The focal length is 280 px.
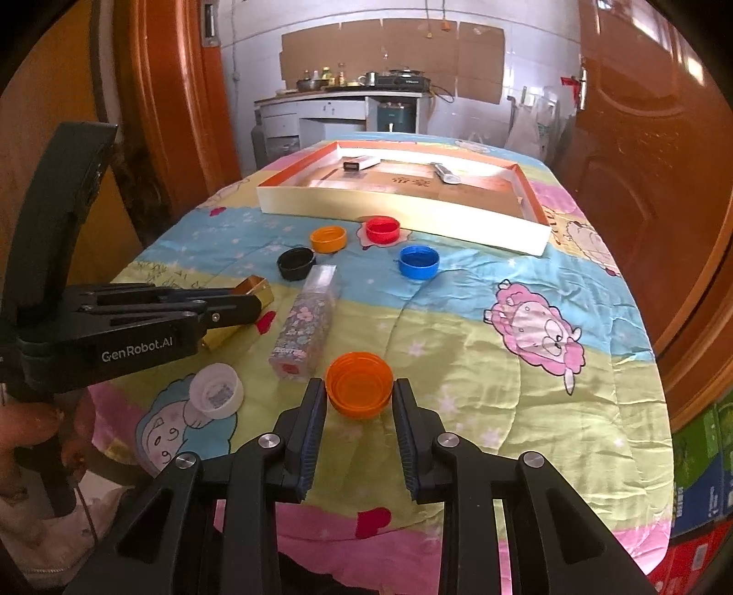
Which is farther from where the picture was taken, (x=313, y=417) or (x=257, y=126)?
(x=257, y=126)

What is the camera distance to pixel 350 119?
1.54 meters

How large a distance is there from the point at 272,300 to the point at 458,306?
0.13m

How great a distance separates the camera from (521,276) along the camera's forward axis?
20.2 centimetres

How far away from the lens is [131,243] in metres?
0.26

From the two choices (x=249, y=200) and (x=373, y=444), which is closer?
(x=373, y=444)

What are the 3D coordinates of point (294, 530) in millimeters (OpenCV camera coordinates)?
(-29, 94, 93)

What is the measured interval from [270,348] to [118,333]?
0.10 meters

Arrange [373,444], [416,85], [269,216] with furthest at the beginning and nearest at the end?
1. [416,85]
2. [269,216]
3. [373,444]

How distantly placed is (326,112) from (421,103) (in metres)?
0.62

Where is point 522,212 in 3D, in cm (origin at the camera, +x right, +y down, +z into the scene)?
(18.9, -11.9, 27.8)

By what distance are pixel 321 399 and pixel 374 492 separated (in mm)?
51

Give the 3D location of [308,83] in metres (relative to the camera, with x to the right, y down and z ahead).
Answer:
(-0.369, -1.599, 1.451)

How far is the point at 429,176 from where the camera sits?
35.8 centimetres

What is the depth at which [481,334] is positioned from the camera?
0.538 feet

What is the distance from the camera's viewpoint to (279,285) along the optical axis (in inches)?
8.10

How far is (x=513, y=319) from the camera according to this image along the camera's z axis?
17.2 cm

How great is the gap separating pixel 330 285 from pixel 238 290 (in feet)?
0.22

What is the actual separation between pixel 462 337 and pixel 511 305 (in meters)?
0.05

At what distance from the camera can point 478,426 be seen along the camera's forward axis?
0.407ft

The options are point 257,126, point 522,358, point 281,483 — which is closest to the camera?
point 281,483

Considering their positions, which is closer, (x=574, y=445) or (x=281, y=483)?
(x=281, y=483)

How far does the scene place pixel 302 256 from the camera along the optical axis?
216 mm
